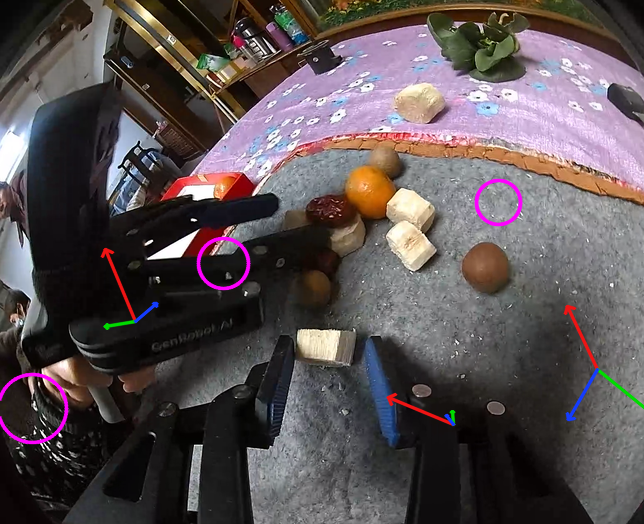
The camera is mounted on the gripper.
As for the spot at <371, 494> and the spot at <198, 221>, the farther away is the spot at <198, 221>.
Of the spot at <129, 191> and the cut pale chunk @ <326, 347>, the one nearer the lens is the cut pale chunk @ <326, 347>.
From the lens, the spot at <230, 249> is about 229 mm away.
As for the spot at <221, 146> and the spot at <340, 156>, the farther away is the spot at <221, 146>.
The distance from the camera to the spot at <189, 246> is 227 mm.
